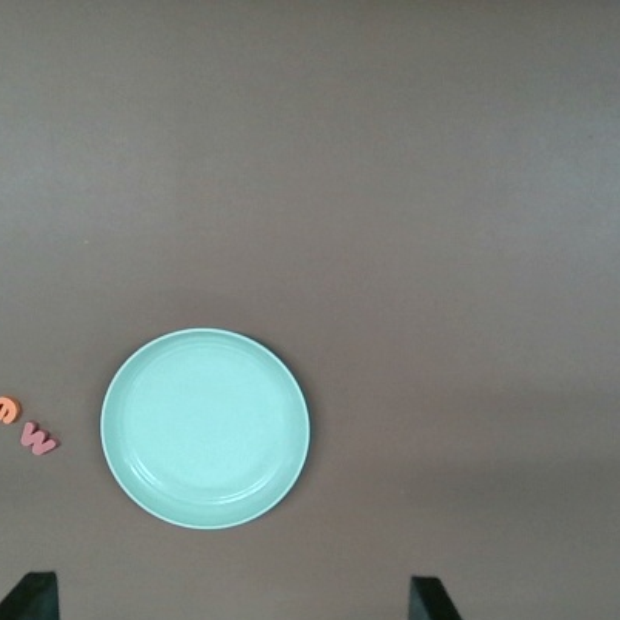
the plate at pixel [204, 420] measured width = 19.9 centimetres
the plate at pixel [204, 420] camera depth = 58.5 centimetres
